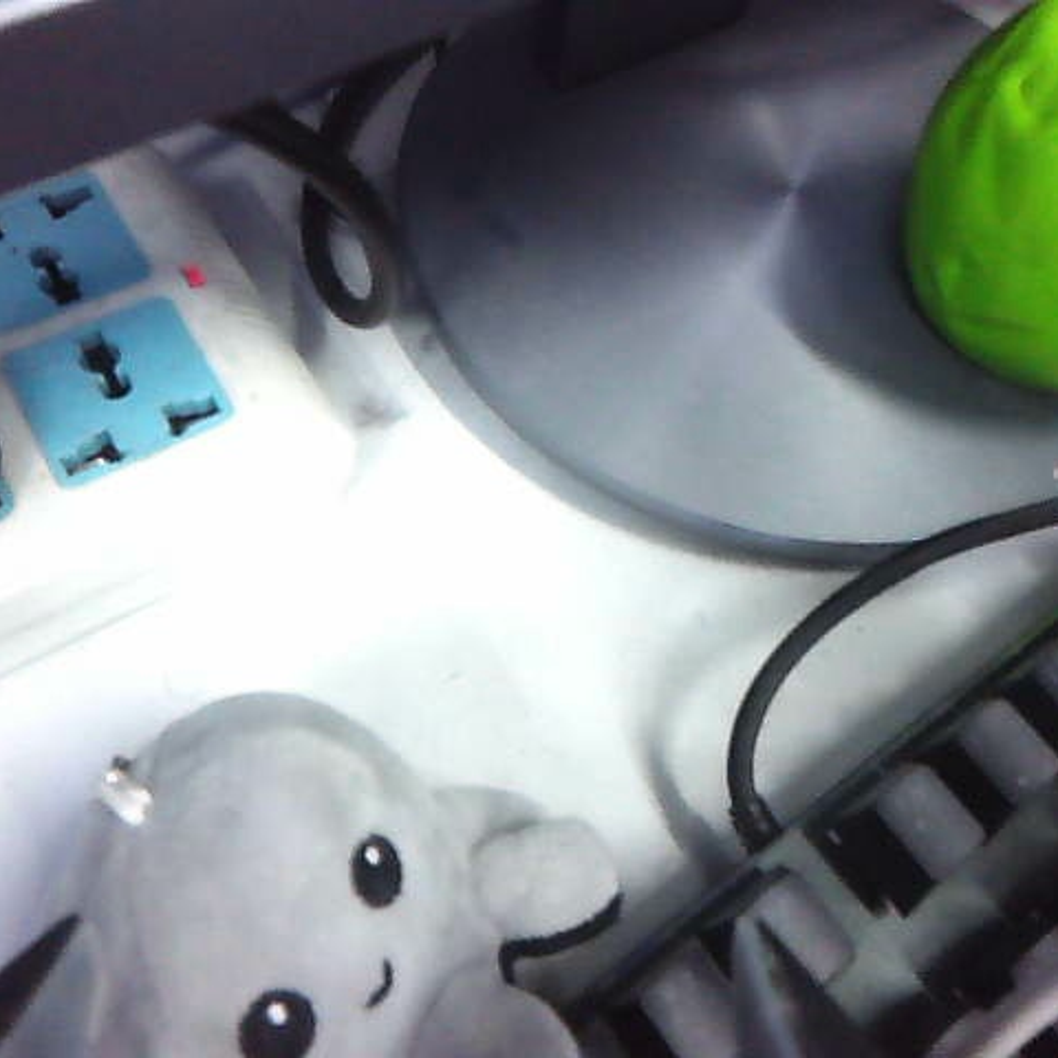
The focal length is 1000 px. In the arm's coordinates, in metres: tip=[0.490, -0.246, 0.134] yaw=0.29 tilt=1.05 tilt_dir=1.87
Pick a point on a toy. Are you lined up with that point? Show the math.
Toy: pixel (285, 902)
Where the gripper would land, going straight down: (434, 985)
Error right in the picture ≈ -0.018 m
Error up in the picture ≈ 0.006 m
Picture right, in the arm's axes = (cos(yaw), sin(yaw)) = (cos(0.29), sin(0.29)) = (0.958, 0.286)
Picture up, in the arm's axes = (-sin(yaw), cos(yaw)) = (-0.286, 0.958)
Move = error right * picture right + error up * picture up = -0.018 * (0.958, 0.286) + 0.006 * (-0.286, 0.958) = (-0.019, 0.001) m
New position = tip + move = (0.490, -0.246) + (-0.019, 0.001) = (0.471, -0.245) m
Length of the move = sqrt((-0.019)^2 + 0.001^2) = 0.019 m
Lined up (within 0.02 m)? 0.019 < 0.02, so yes
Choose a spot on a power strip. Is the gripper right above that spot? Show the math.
Power strip: pixel (203, 490)
Where the gripper would land, going straight down: (434, 985)
Error right in the picture ≈ -0.051 m
Error up in the picture ≈ 0.086 m
Picture right, in the arm's axes = (cos(yaw), sin(yaw)) = (cos(0.29), sin(0.29)) = (0.958, 0.286)
Picture up, in the arm's axes = (-sin(yaw), cos(yaw)) = (-0.286, 0.958)
Move = error right * picture right + error up * picture up = -0.051 * (0.958, 0.286) + 0.086 * (-0.286, 0.958) = (-0.073, 0.068) m
New position = tip + move = (0.490, -0.246) + (-0.073, 0.068) = (0.417, -0.178) m
Length of the move = sqrt((-0.073)^2 + 0.068^2) = 0.100 m
Lined up (within 0.02 m)? 0.100 >= 0.02, so no
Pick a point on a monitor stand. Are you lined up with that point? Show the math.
Monitor stand: pixel (653, 252)
Where the gripper would land, going straight down: (434, 985)
Error right in the picture ≈ 0.040 m
Error up in the picture ≈ 0.166 m
Picture right, in the arm's axes = (cos(yaw), sin(yaw)) = (cos(0.29), sin(0.29)) = (0.958, 0.286)
Picture up, in the arm's axes = (-sin(yaw), cos(yaw)) = (-0.286, 0.958)
Move = error right * picture right + error up * picture up = 0.040 * (0.958, 0.286) + 0.166 * (-0.286, 0.958) = (-0.009, 0.170) m
New position = tip + move = (0.490, -0.246) + (-0.009, 0.170) = (0.481, -0.076) m
Length of the move = sqrt((-0.009)^2 + 0.170^2) = 0.170 m
Lined up (within 0.02 m)? 0.170 >= 0.02, so no
